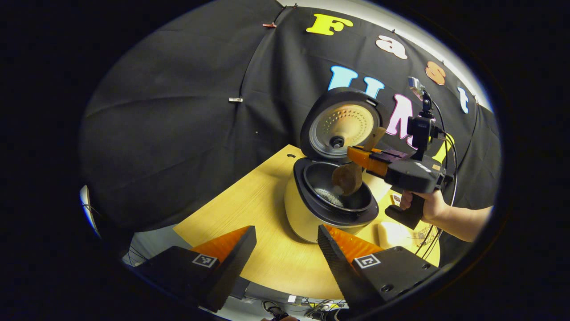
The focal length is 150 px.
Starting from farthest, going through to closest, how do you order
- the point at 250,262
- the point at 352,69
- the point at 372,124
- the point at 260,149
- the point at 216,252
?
the point at 260,149 > the point at 352,69 > the point at 372,124 > the point at 250,262 > the point at 216,252

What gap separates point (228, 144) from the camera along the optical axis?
2.962ft

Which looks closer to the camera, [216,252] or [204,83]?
[216,252]

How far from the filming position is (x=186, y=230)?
0.248 meters

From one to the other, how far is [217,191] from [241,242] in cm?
102.6

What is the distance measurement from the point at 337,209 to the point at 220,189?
967 mm

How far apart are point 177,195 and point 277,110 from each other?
854mm

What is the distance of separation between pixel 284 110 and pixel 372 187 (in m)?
0.684

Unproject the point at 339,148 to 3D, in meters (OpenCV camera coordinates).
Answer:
(0.166, -0.051, 0.412)

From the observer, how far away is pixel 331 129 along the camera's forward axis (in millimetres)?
369

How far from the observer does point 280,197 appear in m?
0.463

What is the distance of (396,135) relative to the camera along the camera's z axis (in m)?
0.657

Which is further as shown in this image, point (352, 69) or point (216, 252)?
point (352, 69)

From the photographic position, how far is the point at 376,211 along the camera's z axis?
29.1 cm

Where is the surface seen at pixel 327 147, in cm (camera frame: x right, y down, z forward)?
(12.6, -5.2, 41.3)

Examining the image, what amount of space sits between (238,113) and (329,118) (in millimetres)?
693

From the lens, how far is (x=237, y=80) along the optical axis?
68.3 centimetres

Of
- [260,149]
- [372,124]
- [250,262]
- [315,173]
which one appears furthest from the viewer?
[260,149]

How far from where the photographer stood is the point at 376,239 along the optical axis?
36.2cm

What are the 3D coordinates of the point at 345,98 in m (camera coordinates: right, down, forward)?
(0.133, -0.163, 0.267)

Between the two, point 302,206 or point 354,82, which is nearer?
point 302,206

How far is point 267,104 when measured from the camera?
31.98 inches

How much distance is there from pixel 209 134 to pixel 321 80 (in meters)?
0.751
